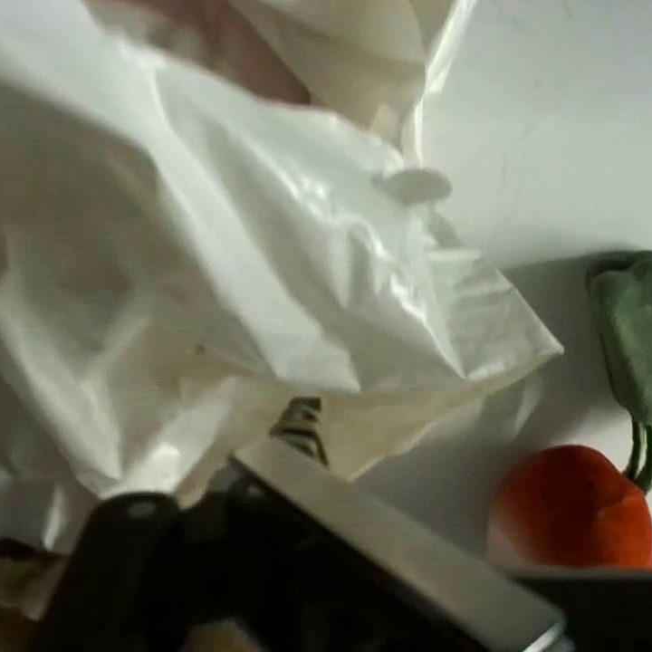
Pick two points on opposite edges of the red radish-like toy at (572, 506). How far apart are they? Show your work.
Actual size ≈ 7.0 cm
Edges: (493, 506), (647, 506)
Apparent size = 647 - 493 = 154 px
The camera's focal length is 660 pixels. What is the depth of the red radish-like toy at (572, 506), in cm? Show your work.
Depth = focal length * actual size / apparent size = 660 * 7.0 / 154 = 30.0 cm
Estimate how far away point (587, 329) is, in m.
0.332
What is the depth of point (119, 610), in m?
0.081
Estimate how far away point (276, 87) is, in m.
0.297
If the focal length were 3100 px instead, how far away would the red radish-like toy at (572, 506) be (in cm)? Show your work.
Depth = focal length * actual size / apparent size = 3100 * 7.0 / 154 = 140.9 cm
